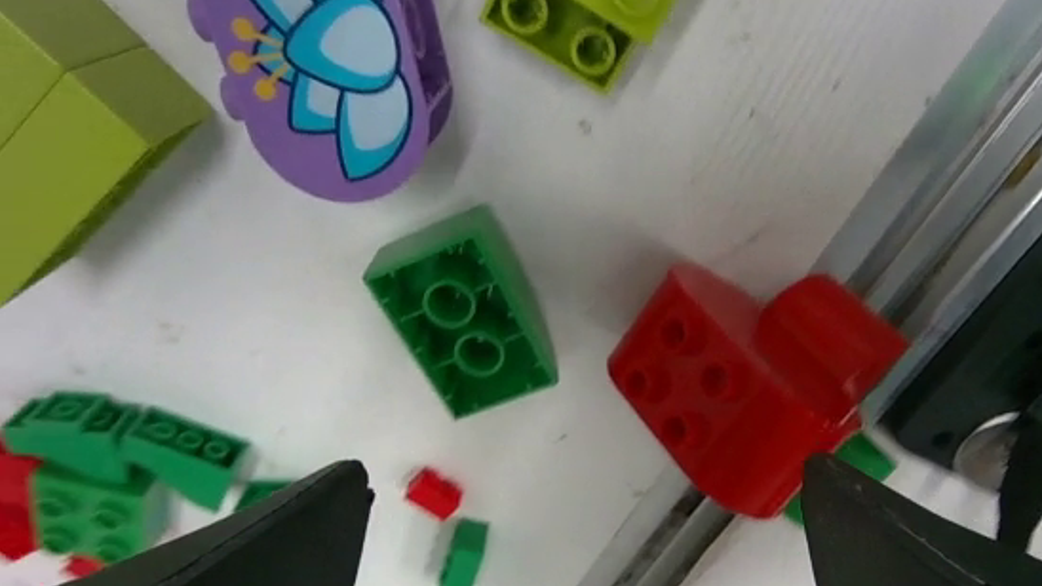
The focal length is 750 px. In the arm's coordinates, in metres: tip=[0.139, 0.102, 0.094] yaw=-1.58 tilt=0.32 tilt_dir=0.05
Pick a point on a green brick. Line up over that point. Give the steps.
Green brick: pixel (191, 455)
Where the gripper would land: (597, 303)
Gap right in the picture ≈ -0.124 m
Gap up in the picture ≈ -0.043 m
Picture right, in the arm's axes = (cos(yaw), sin(yaw)) = (cos(-1.58), sin(-1.58)) = (-0.009, -1.000)
Picture up, in the arm's axes = (-sin(yaw), cos(yaw)) = (1.000, -0.009)
Move = gap right · picture right + gap up · picture up = -0.124 · (-0.009, -1.000) + (-0.043) · (1.000, -0.009) = (-0.042, 0.124) m
Target = tip + move = (0.139, 0.102) + (-0.042, 0.124) = (0.097, 0.226) m
Distance to move = √((-0.042)² + 0.124²) = 0.131 m
Lined up before the move (within 0.02 m)? 0.131 ≥ 0.02, so no
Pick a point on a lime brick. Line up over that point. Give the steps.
Lime brick: pixel (105, 522)
Where the gripper would land: (597, 303)
Gap right in the picture ≈ -0.152 m
Gap up in the picture ≈ -0.062 m
Picture right, in the arm's axes = (cos(yaw), sin(yaw)) = (cos(-1.58), sin(-1.58)) = (-0.009, -1.000)
Picture up, in the arm's axes = (-sin(yaw), cos(yaw)) = (1.000, -0.009)
Move = gap right · picture right + gap up · picture up = -0.152 · (-0.009, -1.000) + (-0.062) · (1.000, -0.009) = (-0.061, 0.153) m
Target = tip + move = (0.139, 0.102) + (-0.061, 0.153) = (0.078, 0.255) m
Distance to move = √((-0.061)² + 0.153²) = 0.165 m
Lined up before the move (within 0.02 m)? 0.165 ≥ 0.02, so no
